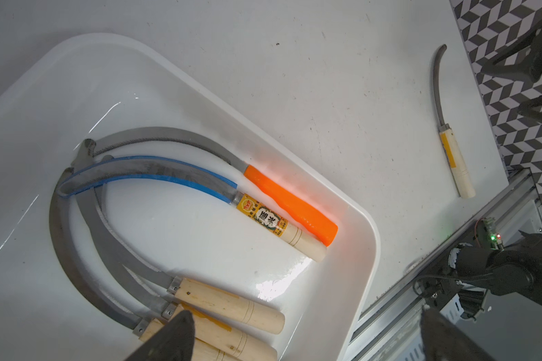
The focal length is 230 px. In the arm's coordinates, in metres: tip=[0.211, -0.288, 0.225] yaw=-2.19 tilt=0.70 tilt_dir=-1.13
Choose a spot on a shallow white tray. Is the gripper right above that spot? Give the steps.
Shallow white tray: at (346, 286)
Where the gripper would land: (232, 249)
Offset right in the image ≈ 0.133 m
Offset up in the image ≈ -0.042 m
Image right, in the arm's axes = (cos(yaw), sin(yaw)) = (cos(-2.19), sin(-2.19)) = (-0.580, -0.814)
Image up, in the arm's axes = (-sin(yaw), cos(yaw)) = (0.814, -0.580)
Move = offset right × image right + offset up × image up = 0.133 × (-0.580, -0.814) + (-0.042) × (0.814, -0.580) = (-0.111, -0.084) m
Goal = tip + move = (0.211, -0.288) + (-0.111, -0.084) = (0.100, -0.372) m
Distance to move = √((-0.111)² + (-0.084)²) = 0.139 m
Lined up (within 0.02 m)? 0.139 ≥ 0.02, so no
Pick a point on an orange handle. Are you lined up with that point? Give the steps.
Orange handle: at (290, 203)
Where the gripper would land: (232, 249)
Offset right in the image ≈ 0.069 m
Offset up in the image ≈ 0.054 m
Image right, in the arm's axes = (cos(yaw), sin(yaw)) = (cos(-2.19), sin(-2.19)) = (-0.580, -0.814)
Image up, in the arm's axes = (-sin(yaw), cos(yaw)) = (0.814, -0.580)
Move = offset right × image right + offset up × image up = 0.069 × (-0.580, -0.814) + 0.054 × (0.814, -0.580) = (0.004, -0.087) m
Goal = tip + move = (0.211, -0.288) + (0.004, -0.087) = (0.215, -0.375) m
Distance to move = √(0.004² + (-0.087)²) = 0.087 m
Lined up (within 0.02 m)? 0.087 ≥ 0.02, so no
